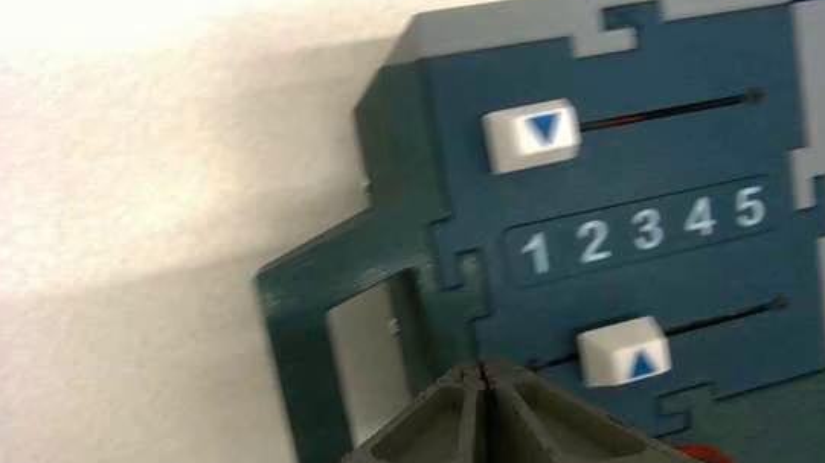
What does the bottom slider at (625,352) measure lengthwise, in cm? 2.1
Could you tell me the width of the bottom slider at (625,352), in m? 0.015
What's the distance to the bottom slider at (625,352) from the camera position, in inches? 6.1
